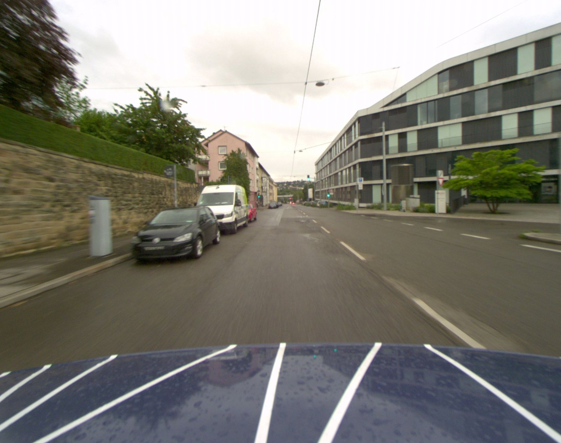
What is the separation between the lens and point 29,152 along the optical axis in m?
8.49

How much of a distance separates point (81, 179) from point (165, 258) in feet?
20.0

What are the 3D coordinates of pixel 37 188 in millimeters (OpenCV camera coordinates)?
(-7384, -1027, 8599)

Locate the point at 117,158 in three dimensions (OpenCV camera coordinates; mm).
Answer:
(-7681, -2990, 13198)

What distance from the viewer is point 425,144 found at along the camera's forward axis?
37596mm

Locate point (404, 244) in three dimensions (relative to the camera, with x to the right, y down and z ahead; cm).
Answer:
(483, 85, 1099)

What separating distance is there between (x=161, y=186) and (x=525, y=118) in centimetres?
3778

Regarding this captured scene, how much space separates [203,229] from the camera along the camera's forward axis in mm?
8602

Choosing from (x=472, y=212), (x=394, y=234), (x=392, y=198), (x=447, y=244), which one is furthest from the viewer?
(x=392, y=198)

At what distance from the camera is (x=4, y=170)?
7653 mm

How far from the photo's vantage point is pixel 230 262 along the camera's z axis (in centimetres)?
796

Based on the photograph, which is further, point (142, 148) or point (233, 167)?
point (233, 167)

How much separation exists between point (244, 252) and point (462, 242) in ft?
28.6

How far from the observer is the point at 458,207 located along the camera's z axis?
26824 millimetres

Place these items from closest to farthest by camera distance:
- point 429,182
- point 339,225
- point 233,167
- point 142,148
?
point 339,225 → point 142,148 → point 429,182 → point 233,167

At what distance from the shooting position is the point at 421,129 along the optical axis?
37542 millimetres

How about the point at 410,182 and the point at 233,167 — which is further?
the point at 233,167

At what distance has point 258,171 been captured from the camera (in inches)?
2698

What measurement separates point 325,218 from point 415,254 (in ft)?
58.1

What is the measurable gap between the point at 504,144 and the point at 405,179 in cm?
1089

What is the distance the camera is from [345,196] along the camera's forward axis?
2278 inches

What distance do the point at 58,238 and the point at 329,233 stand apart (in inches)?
443
